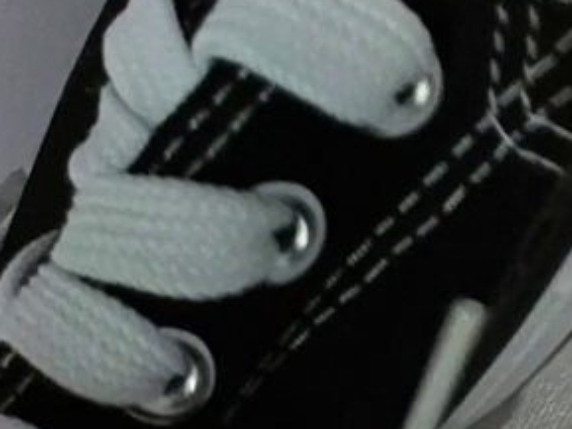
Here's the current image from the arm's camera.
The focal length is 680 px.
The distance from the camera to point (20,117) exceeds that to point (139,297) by 8.0 centimeters.
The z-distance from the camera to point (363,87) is 7.4 centimeters.
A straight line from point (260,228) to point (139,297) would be 1.7 centimeters long.
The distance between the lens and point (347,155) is 7.6 centimeters.
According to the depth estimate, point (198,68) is 7.8 centimeters from the camera.
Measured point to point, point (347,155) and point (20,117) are 11.1 centimeters apart.
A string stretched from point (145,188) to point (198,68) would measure 1.5 centimeters.
